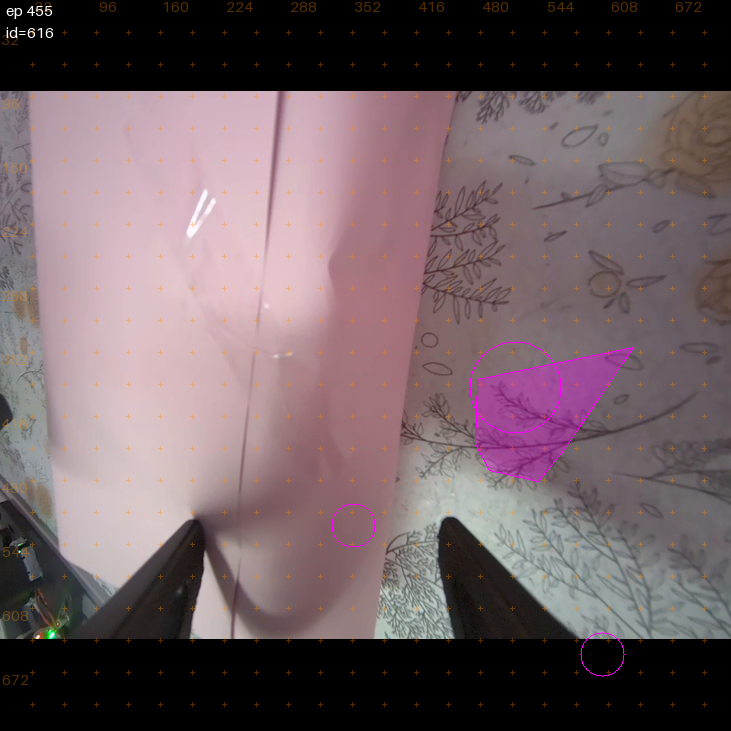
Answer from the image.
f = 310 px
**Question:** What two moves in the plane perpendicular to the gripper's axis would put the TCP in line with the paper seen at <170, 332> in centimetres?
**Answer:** left: 3.9cm, then up: 5.6cm

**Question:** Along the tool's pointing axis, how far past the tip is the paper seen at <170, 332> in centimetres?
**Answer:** 1.6cm

